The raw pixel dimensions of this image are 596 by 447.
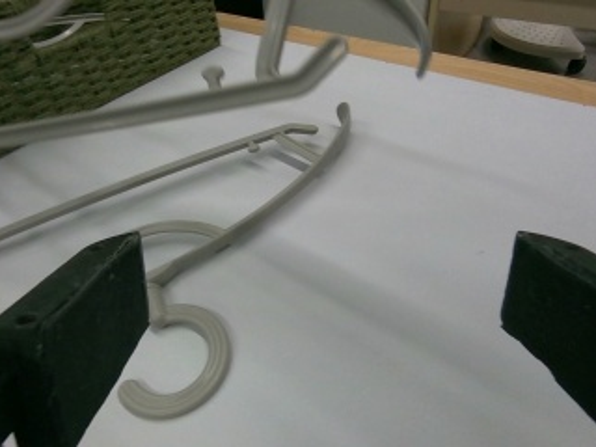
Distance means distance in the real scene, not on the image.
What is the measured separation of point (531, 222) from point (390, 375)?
0.490 ft

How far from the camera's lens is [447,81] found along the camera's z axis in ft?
1.376

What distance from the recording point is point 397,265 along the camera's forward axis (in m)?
0.257

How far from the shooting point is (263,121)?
1.288 ft

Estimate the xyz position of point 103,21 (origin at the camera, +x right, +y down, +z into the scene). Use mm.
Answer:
(-202, -210, 413)

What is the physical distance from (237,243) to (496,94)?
0.294 metres

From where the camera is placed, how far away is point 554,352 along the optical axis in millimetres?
83

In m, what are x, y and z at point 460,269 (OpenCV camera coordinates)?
(0.100, 0.028, 0.250)

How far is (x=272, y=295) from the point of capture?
248 millimetres

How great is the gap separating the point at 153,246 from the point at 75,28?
0.267 m

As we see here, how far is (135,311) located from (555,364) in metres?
0.087

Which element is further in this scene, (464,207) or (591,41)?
(591,41)

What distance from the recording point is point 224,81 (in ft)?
1.526

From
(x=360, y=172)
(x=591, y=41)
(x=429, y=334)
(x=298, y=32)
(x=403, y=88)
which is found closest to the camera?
(x=429, y=334)

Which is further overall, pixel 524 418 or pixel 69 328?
pixel 524 418

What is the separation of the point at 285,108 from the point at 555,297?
0.355 metres

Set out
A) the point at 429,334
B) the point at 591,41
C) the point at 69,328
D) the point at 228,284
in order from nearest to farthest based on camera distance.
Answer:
the point at 69,328 < the point at 429,334 < the point at 228,284 < the point at 591,41

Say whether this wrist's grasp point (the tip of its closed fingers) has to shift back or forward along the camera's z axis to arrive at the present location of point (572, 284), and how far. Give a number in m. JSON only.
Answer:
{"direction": "back", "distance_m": 0.034}

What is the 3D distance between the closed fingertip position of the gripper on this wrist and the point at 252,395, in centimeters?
12.6

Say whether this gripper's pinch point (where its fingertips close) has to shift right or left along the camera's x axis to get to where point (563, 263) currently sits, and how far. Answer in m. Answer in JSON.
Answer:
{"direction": "right", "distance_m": 0.047}

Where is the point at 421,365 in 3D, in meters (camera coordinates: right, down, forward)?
(0.063, 0.073, 0.209)

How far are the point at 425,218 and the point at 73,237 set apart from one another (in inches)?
10.11

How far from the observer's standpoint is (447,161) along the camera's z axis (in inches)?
12.83

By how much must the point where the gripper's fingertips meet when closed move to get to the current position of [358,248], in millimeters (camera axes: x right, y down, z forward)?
(34, 10, 156)

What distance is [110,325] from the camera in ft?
0.245

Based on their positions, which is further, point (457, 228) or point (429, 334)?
point (457, 228)

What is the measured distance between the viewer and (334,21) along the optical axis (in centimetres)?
156.6
